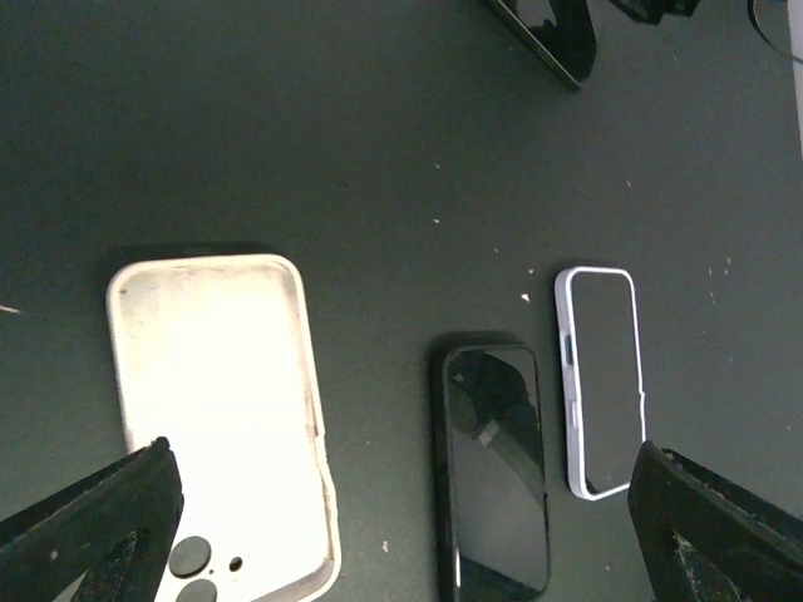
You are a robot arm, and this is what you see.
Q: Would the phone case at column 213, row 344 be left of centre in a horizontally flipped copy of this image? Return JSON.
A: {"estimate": "no"}
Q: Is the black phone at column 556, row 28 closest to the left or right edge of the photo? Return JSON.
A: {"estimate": "right"}
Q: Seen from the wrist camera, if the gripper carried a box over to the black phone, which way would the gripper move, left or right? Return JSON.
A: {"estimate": "right"}
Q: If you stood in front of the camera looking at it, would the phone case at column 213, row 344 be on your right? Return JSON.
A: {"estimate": "yes"}
